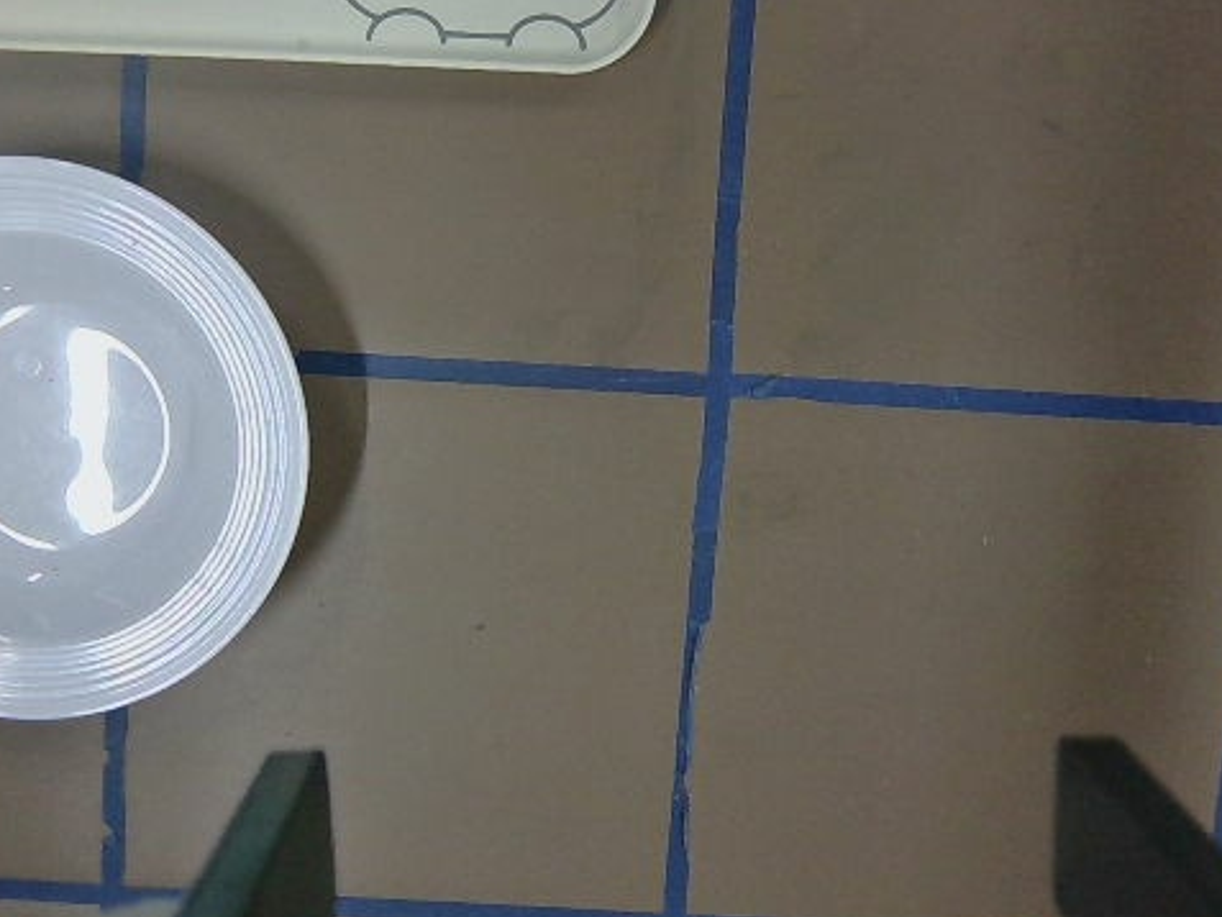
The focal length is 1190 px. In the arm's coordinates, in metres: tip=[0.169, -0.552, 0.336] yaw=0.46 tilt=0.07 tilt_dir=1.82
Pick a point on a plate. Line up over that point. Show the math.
Plate: at (42, 416)
Where the gripper would land: (617, 446)
Gap right in the picture ≈ -0.235 m
Gap up in the picture ≈ 0.021 m
Picture right, in the arm's axes = (cos(yaw), sin(yaw)) = (cos(0.46), sin(0.46)) = (0.896, 0.444)
Picture up, in the arm's axes = (-sin(yaw), cos(yaw)) = (-0.444, 0.896)
Move = gap right * picture right + gap up * picture up = -0.235 * (0.896, 0.444) + 0.021 * (-0.444, 0.896) = (-0.220, -0.086) m
New position = tip + move = (0.169, -0.552) + (-0.220, -0.086) = (-0.051, -0.638) m
Distance to move = sqrt((-0.220)^2 + (-0.086)^2) = 0.236 m
Already lined up (within 0.02 m)? 0.236 >= 0.02, so no
